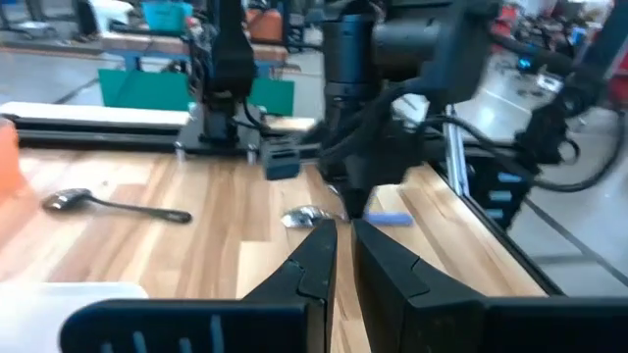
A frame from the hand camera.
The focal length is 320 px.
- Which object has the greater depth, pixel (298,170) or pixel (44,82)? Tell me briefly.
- Pixel (44,82), it's more distant.
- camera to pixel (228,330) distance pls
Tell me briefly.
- 1.4 inches from the camera.
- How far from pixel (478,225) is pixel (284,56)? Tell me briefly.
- My estimate is 50.6 inches.
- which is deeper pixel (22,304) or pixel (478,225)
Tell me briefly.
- Pixel (478,225) is further away.
